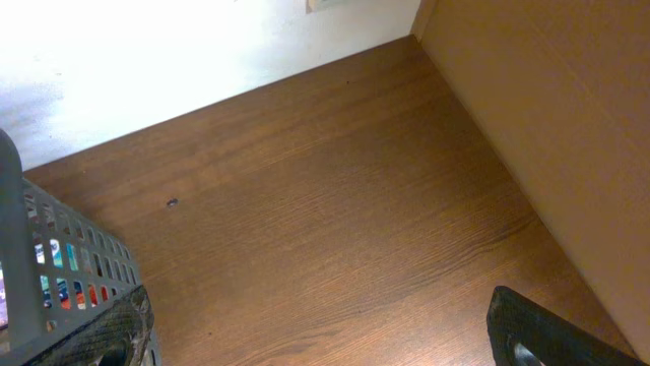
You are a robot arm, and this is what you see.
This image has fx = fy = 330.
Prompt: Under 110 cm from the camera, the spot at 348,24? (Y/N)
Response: Y

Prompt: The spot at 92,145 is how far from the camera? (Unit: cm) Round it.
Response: 54 cm

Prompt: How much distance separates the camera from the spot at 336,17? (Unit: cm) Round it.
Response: 53 cm

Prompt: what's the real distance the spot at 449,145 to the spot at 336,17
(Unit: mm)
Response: 285 mm

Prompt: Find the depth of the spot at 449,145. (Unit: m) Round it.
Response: 0.57 m

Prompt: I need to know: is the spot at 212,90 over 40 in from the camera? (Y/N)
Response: N

